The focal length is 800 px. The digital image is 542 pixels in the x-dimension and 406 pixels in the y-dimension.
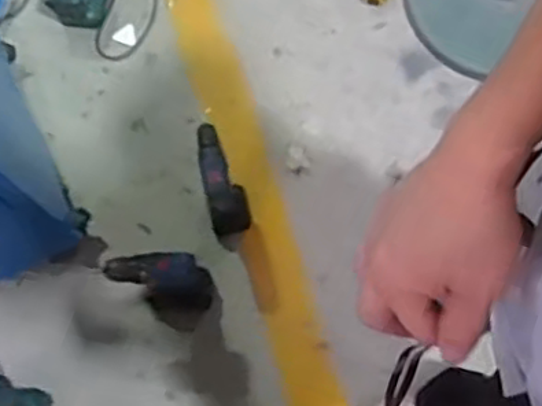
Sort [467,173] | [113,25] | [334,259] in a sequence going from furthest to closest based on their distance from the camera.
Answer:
[113,25] → [334,259] → [467,173]

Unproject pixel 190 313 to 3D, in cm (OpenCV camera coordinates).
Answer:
(-15.3, 21.2, 157.3)

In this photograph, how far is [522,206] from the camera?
674 mm

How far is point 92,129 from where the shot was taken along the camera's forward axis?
1.66 metres

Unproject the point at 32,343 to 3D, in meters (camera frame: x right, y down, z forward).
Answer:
(-0.442, 0.263, 1.569)

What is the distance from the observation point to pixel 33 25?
69.87 inches

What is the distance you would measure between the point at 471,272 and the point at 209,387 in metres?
1.13

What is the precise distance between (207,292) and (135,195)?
0.25 m

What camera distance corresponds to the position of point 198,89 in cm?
172.2

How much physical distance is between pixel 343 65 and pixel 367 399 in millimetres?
701

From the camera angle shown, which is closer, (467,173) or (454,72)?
(467,173)

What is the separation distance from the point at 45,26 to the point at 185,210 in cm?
52.1

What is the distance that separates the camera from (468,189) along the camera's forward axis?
0.43 m

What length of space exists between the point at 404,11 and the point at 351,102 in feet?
0.75

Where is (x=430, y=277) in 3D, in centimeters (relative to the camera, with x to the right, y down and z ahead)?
(8.9, 4.2, 44.5)

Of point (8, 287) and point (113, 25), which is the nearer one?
point (8, 287)

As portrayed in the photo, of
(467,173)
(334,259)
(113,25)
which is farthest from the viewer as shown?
(113,25)

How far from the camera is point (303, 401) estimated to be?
1471mm

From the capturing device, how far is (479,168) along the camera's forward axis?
42.4 centimetres

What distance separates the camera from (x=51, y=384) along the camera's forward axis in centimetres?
155.0

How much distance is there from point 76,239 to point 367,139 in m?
0.60

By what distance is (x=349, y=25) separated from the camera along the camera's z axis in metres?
1.73

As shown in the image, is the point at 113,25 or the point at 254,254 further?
the point at 113,25
